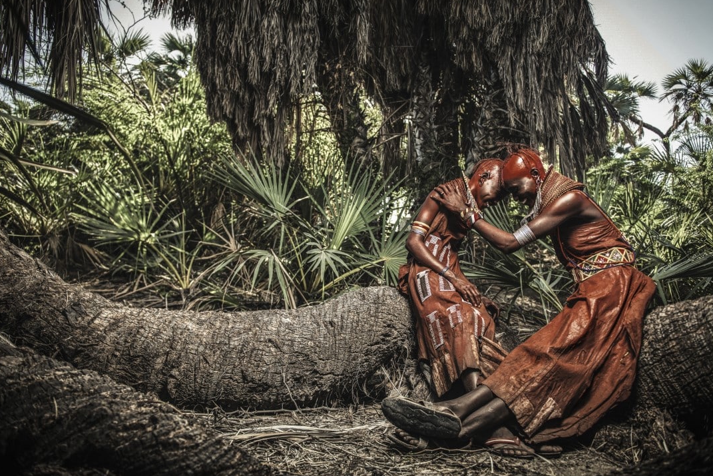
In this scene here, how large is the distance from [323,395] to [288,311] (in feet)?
2.30

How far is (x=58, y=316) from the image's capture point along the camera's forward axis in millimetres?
3637

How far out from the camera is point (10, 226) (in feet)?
19.4

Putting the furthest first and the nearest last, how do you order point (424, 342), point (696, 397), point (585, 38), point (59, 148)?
point (59, 148), point (585, 38), point (424, 342), point (696, 397)

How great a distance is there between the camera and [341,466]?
9.53 ft

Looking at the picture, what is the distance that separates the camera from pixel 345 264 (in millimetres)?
4687

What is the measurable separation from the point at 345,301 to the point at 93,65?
7556 millimetres

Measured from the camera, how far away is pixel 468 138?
5770 millimetres

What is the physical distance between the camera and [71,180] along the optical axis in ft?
19.4

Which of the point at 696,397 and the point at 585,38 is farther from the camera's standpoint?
the point at 585,38

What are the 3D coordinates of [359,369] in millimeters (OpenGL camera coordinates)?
(21, -992, -3850)

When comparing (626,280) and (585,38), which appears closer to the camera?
(626,280)

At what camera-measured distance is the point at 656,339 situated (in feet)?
9.92

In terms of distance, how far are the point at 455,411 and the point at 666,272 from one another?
6.96ft

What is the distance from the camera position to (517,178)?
3.34 metres

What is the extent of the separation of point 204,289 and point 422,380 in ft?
8.45

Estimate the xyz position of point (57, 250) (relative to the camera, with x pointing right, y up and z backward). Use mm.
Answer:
(-3443, -144, -5877)

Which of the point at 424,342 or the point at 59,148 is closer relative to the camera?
the point at 424,342

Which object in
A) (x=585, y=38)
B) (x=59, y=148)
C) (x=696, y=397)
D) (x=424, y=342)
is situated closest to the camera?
(x=696, y=397)

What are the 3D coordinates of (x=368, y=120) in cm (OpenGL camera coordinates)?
(16, 162, -692)

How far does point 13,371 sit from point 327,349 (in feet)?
6.40

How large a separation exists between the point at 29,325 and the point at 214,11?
3534 mm

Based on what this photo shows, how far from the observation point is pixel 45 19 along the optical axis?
376 cm
